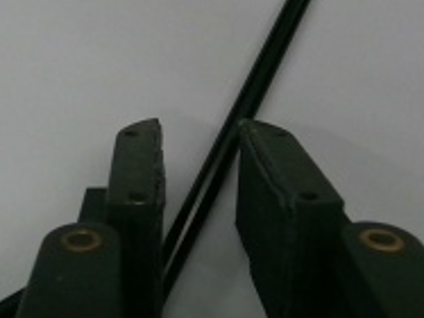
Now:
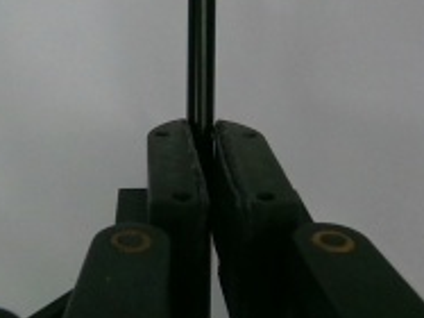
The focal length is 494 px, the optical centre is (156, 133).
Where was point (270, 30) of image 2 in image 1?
[129, 63]
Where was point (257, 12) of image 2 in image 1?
[110, 48]
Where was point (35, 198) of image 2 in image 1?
out of view
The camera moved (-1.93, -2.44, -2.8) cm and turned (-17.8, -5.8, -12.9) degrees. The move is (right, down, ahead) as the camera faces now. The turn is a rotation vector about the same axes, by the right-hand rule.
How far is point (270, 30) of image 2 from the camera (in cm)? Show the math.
In image 1: (129, 63)
Lens distortion: small
Corrected for the turn = (129, 63) rotated by (17.8, 5.8, 12.9) degrees = (215, -104)
Parallax in y = -104 − 30 = -134 px
Pixels from centre = -104 − 133 = -237 px
Depth = (focal length × move down − pixels from centre × move ahead) ÷ parallax = (494 × (-2.44) − (-237) × (-2.8)) ÷ (-134) = (-1205.36 − 663.6) ÷ (-134) = -1868.96 ÷ (-134) = 13.9 cm
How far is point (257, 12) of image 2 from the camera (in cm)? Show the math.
In image 1: (110, 48)
Lens distortion: small
Corrected for the turn = (110, 48) rotated by (17.8, 5.8, 12.9) degrees = (199, -127)
Parallax in y = -127 − 12 = -139 px
Pixels from centre = -127 − 133 = -260 px
Depth = (focal length × move down − pixels from centre × move ahead) ÷ parallax = (494 × (-2.44) − (-260) × (-2.8)) ÷ (-139) = (-1205.36 − 728) ÷ (-139) = -1933.36 ÷ (-139) = 13.9 cm
